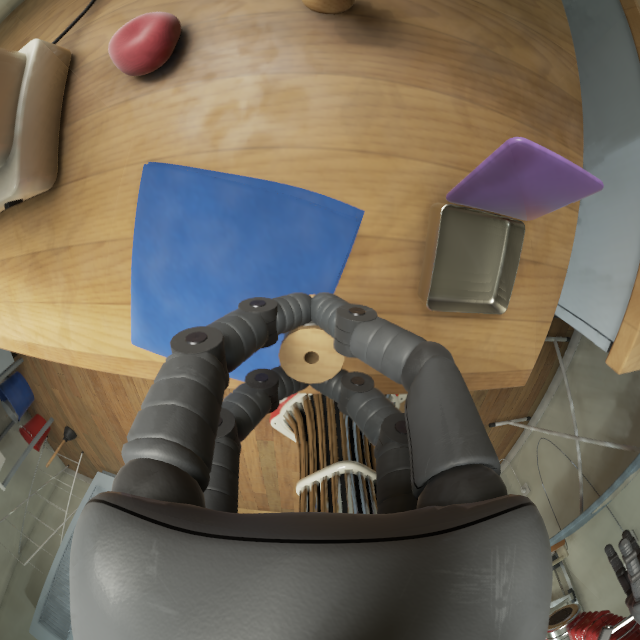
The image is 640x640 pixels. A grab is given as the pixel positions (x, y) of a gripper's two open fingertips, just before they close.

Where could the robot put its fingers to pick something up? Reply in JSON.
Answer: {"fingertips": [[474, 323], [483, 284]]}

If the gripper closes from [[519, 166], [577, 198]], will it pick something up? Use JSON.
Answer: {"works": false, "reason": "finger_hits_object"}

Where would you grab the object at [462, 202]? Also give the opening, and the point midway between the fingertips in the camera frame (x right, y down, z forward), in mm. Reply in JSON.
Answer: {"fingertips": [[543, 219], [545, 135]], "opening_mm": 59, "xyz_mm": [148, -94, 120]}

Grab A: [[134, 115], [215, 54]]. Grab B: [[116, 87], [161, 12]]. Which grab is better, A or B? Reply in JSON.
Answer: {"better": "B", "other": "misses"}

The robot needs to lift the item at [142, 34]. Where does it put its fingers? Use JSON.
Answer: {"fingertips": [[120, 83], [188, 13]]}

